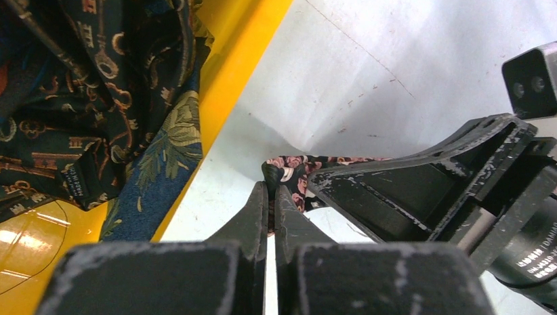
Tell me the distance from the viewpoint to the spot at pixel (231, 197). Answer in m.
0.185
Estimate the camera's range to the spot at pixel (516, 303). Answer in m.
0.368
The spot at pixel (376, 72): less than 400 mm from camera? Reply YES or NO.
YES
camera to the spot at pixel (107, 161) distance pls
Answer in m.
0.121
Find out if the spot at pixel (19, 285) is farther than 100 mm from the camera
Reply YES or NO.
YES
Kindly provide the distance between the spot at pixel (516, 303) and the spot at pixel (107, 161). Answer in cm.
48.5
